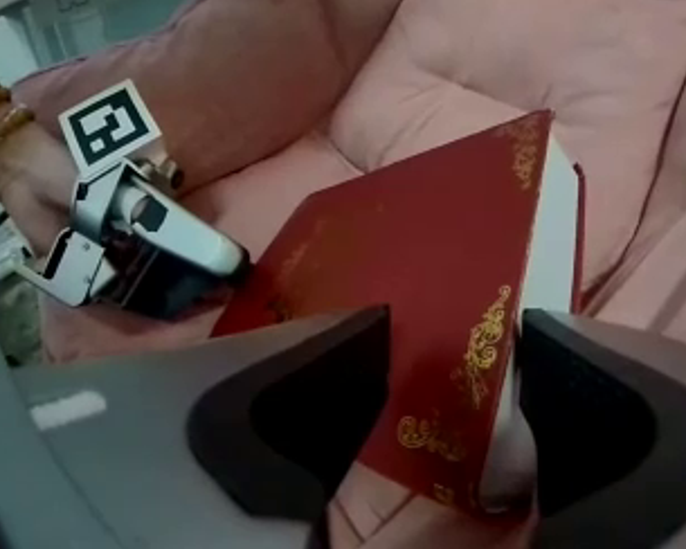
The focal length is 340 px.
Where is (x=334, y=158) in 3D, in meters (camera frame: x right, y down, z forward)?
(-0.015, -0.133, 0.395)

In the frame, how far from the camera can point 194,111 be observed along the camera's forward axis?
13.59 inches

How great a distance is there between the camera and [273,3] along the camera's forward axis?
0.319 m

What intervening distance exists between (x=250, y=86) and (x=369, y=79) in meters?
0.137

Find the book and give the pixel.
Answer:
(412, 255)

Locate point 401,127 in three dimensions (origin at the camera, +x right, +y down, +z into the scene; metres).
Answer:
(0.055, -0.149, 0.327)

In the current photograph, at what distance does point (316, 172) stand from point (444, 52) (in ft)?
0.644

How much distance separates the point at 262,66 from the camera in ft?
1.145

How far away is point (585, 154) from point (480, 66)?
15.3 cm

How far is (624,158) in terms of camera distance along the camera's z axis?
0.170 m

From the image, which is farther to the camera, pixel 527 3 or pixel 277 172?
pixel 277 172

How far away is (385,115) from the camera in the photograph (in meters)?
0.335

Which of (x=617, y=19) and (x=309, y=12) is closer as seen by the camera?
(x=617, y=19)

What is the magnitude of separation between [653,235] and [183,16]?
0.498 metres

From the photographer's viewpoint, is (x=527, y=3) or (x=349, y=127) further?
(x=349, y=127)

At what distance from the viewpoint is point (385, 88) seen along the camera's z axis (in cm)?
33.3

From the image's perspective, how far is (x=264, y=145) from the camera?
39.9cm

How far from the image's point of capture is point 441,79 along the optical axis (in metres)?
0.309
